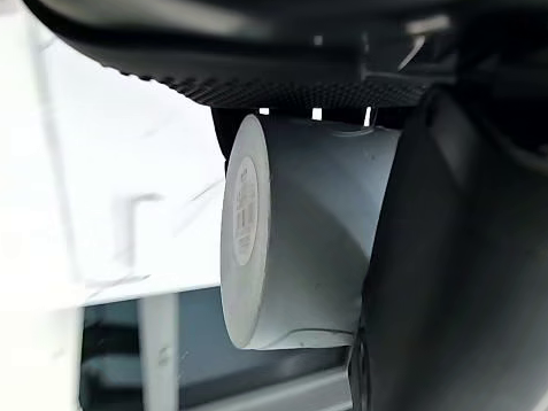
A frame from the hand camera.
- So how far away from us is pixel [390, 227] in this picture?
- 0.064 metres.
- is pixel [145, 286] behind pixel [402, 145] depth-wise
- Yes.
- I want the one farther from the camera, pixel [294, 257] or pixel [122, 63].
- Pixel [294, 257].
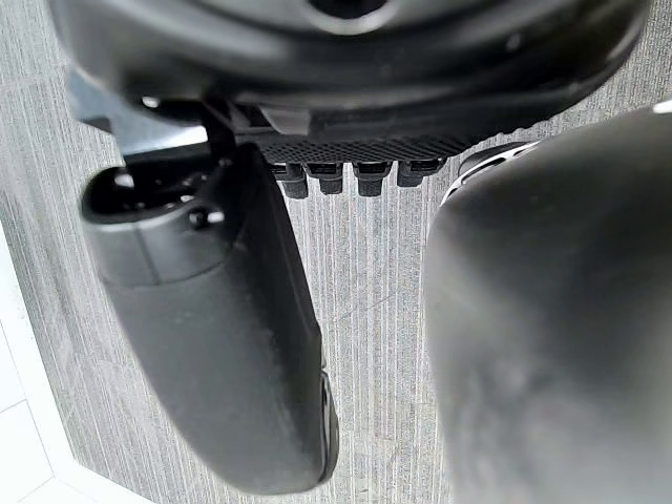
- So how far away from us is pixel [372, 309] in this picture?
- 0.750 metres.
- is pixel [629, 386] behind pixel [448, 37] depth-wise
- Yes.
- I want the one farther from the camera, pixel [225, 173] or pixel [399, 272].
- Pixel [399, 272].
